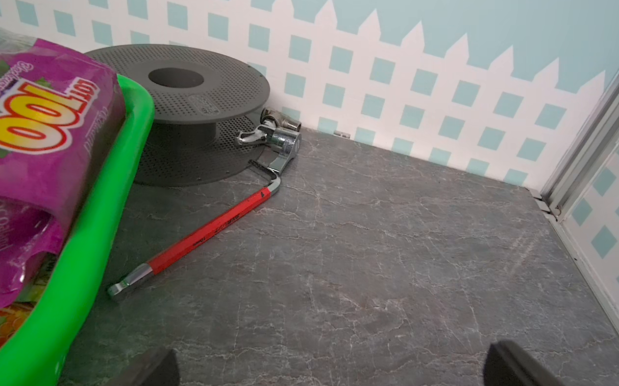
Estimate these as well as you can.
what depth is point (468, 113) at
(in m) Number only. -> 0.452
I want to know how far point (345, 352) is from the camera. (in m) Number only. -> 0.224
dist point (34, 274) to point (468, 113) (m)? Number only. -> 0.479
Can you tell me whether point (223, 152) or point (349, 155) is closer to the camera? -> point (223, 152)
Verify: point (336, 350) has smaller depth from the camera than point (34, 274). Return a boolean. -> False
Does point (147, 82) fall at a range of less than 0.8 m from the camera? Return a boolean. -> True
Determine the distance from point (336, 350) to point (345, 352). (in m) Number only. -> 0.007
